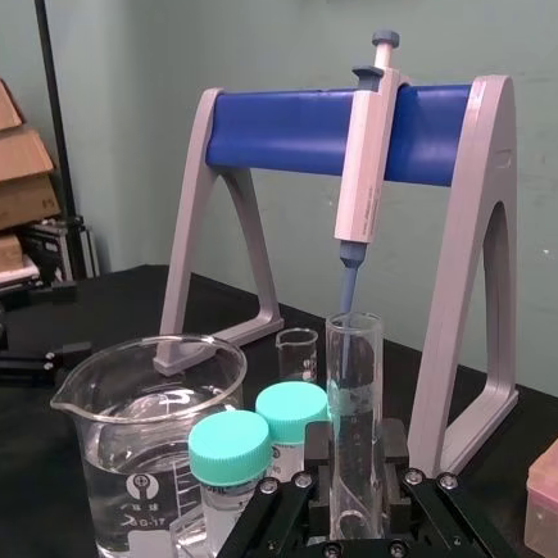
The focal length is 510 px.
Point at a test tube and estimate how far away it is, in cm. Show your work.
Pixel: (352, 332)
Edge pixels: (332, 426), (379, 426)
Size in the image = 379 - 332 = 47 px
Real size ≈ 1.4 cm
Depth = focal length × real size / size in the image = 510 × 1.4 / 47 = 15.2 cm
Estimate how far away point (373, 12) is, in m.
0.810
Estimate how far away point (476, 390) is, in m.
0.473
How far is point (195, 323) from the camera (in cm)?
64.2
